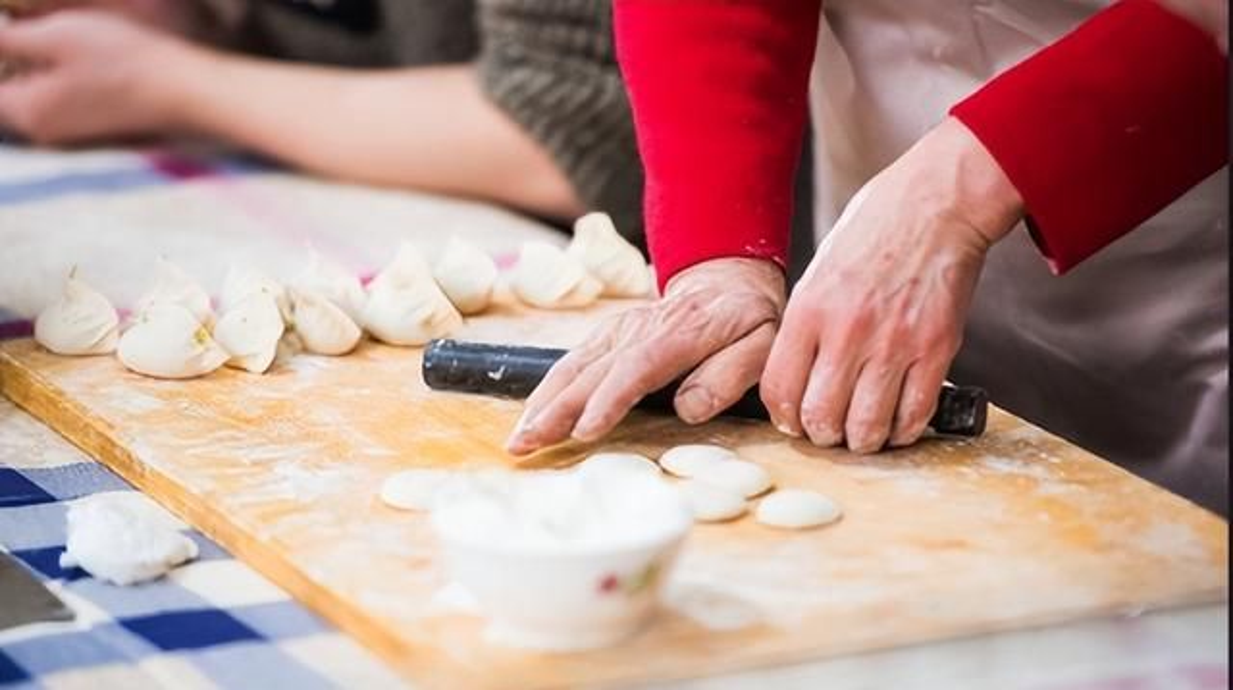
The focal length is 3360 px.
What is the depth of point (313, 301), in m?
1.784
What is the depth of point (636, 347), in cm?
161.7
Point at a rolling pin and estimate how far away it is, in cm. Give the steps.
Position in the image: (538, 359)
Edges: (422, 367), (985, 413)
Apparent span = sqrt((985 - 422)**2 + (413 - 367)**2) = 565 px
True span ~ 28.3 cm
Depth = focal length * true span / apparent span = 3360 * 28.3 / 565 = 168.3 cm
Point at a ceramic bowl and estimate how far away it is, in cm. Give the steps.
Position in the image: (565, 567)
Edges: (445, 565), (679, 550)
Apparent span = sqrt((679 - 445)**2 + (565 - 550)**2) = 234 px
True span ~ 9.3 cm
Depth = focal length * true span / apparent span = 3360 * 9.3 / 234 = 133.5 cm
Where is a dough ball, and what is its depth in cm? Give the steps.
Position in the image: (124, 538)
Edges: (68, 530), (195, 548)
Apparent span = sqrt((195 - 68)**2 + (548 - 530)**2) = 128 px
True span ~ 5.7 cm
Depth = focal length * true span / apparent span = 3360 * 5.7 / 128 = 149.6 cm
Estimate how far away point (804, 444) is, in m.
1.618
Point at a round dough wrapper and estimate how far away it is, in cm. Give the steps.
Position in the image: (796, 509)
Edges: (756, 511), (842, 511)
Apparent span = 842 - 756 = 86 px
True span ~ 3.9 cm
Depth = focal length * true span / apparent span = 3360 * 3.9 / 86 = 152.4 cm
